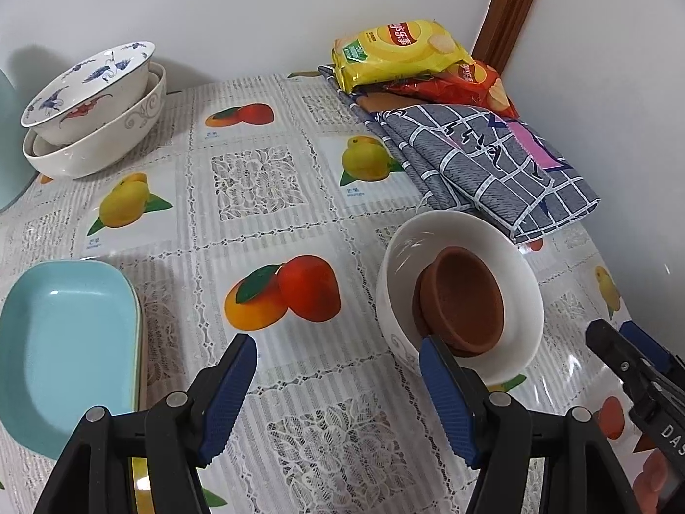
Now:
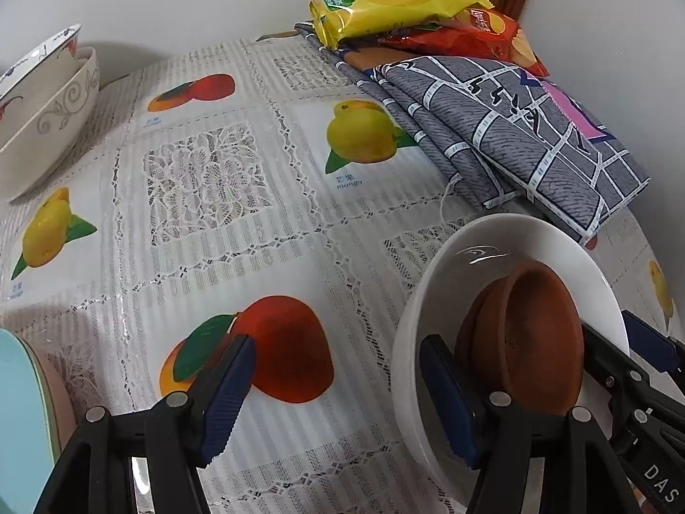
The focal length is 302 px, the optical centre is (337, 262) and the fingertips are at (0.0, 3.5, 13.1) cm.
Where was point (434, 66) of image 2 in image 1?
[421, 114]
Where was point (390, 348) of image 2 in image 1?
[377, 293]
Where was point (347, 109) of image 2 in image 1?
[356, 142]
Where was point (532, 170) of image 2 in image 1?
[476, 188]
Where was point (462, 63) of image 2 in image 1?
[442, 111]
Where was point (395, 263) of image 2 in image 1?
[382, 243]
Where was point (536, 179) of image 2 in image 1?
[479, 193]
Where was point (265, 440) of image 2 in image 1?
[293, 346]
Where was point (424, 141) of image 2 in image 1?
[408, 168]
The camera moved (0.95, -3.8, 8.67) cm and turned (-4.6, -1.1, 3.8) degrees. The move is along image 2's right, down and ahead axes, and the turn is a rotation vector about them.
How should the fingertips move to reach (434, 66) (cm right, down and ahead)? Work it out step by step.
Same point in image 1: (421, 114)
Lens distortion: too large to triangulate
Depth ≈ 19.3 cm
Right of the camera ≈ 7.6 cm
Down from the camera ≈ -15.5 cm
From the fingertips = (right, down, depth) - fingertips = (7.6, -15.5, 19.3) - (0.0, 3.5, 13.1) = (7.6, -19.0, 6.2) cm
If I closed now, would that point be between the fingertips? no
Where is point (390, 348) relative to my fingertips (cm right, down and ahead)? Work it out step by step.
Same point in image 1: (377, 293)
Lens distortion: small
Corrected for the turn = (377, 293) rotated by (4.6, 1.1, -3.8) degrees = (384, 266)
Shift in y = 266 - 348 = -82 px
Pixels from centre = 266 - 262 = 4 px
Depth = (focal length · move down - pixels from centre · move ahead) / shift = (302 · (-3.8) - 4 · 8.67) / (-82) = (-1147.6 - 34.68) / (-82) = -1182.28 / (-82) = 14.4 cm
Right of the camera = (x - centre x) · depth / focal length = (390 - 337) · 14.4 / 302 = 2.5 cm
Down from the camera = (y - centre y) · depth / focal length = (348 - 262) · 14.4 / 302 = 4.1 cm
From the fingertips = (right, down, depth) - fingertips = (2.5, 4.1, 14.4) - (0.0, 3.5, 13.1) = (2.5, 0.6, 1.3) cm
If I closed now, would that point be between the fingertips? maybe
